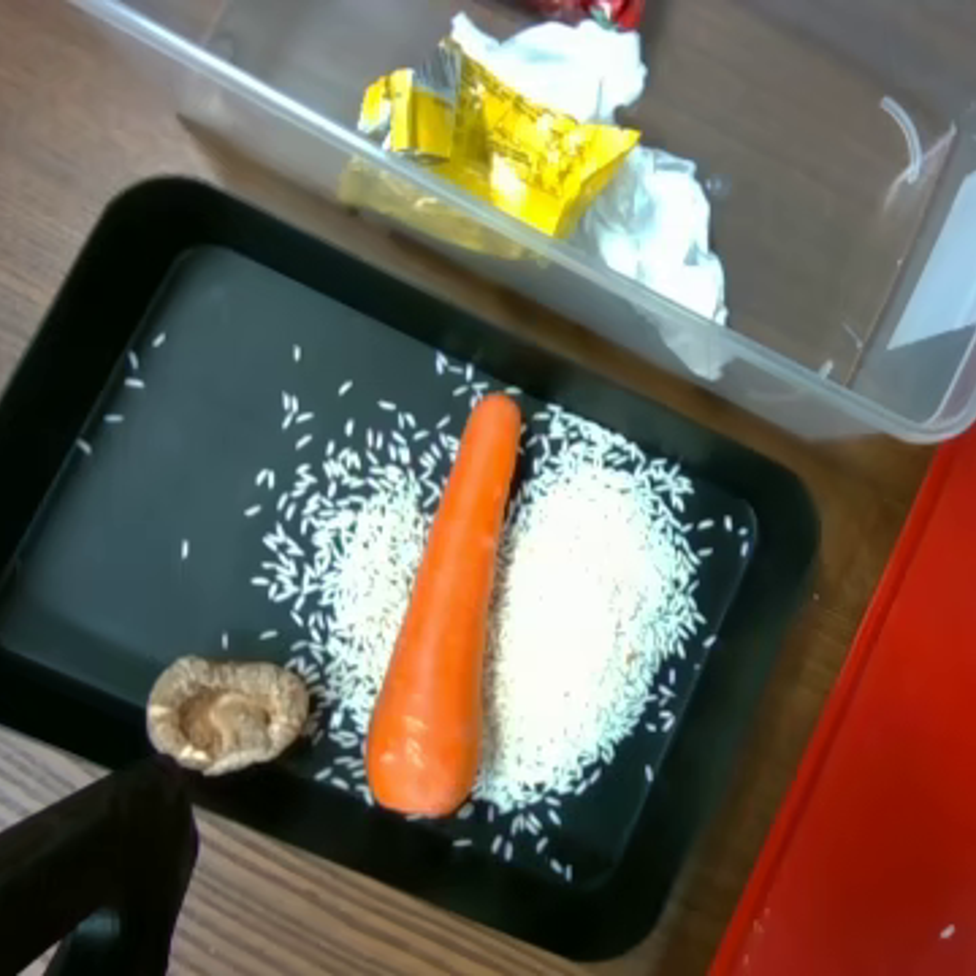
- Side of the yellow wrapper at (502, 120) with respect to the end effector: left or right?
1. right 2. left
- 2. left
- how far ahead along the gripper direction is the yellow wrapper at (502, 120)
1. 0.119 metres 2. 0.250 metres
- 2. 0.250 metres
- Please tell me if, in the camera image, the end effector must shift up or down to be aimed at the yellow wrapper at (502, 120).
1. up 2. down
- 1. up
